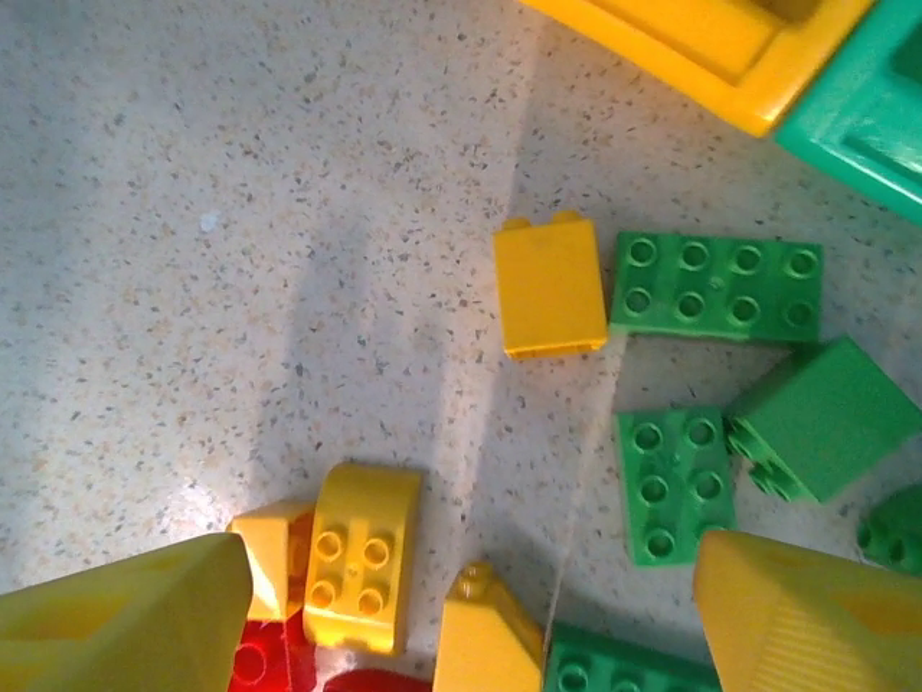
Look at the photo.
A vertical line starts at the photo's centre and slides sideways. To cross the green brick near (824,417) before reaching a side edge, which way should it slide, left or right? Answer: right
If the camera image is displayed rotated a half-turn, which side, right or left, would the yellow lego near (549,281) be on relative to the green brick near (824,417)? Answer: right
Going left to right through the image, is the green lego near (738,289) the first of the green lego near (738,289) and the yellow lego near (549,281) you would count? Answer: no
If the picture were mirrored top-to-bottom, would the green brick near (824,417) then sit nearer the bottom edge than the yellow lego near (549,281)? Answer: no
